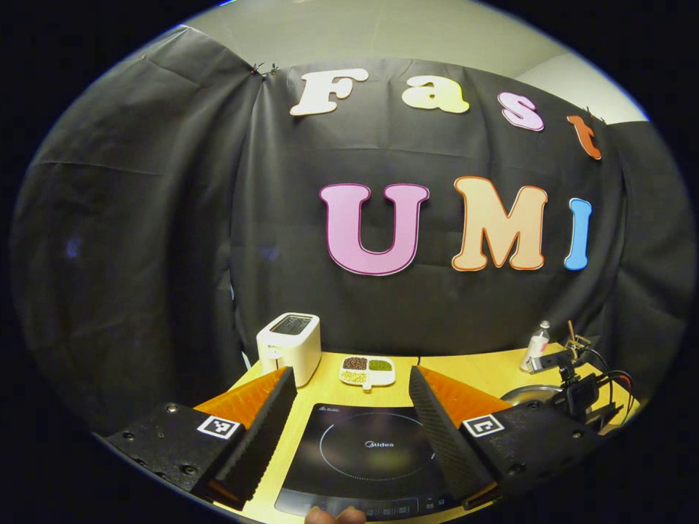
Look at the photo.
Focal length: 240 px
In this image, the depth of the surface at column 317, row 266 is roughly 0.702 metres.
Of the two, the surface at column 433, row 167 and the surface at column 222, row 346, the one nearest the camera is the surface at column 433, row 167.
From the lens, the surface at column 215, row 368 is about 0.663 metres away.
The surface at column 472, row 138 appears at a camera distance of 0.551 metres.
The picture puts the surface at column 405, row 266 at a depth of 0.649 metres.
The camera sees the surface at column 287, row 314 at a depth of 0.678 metres.
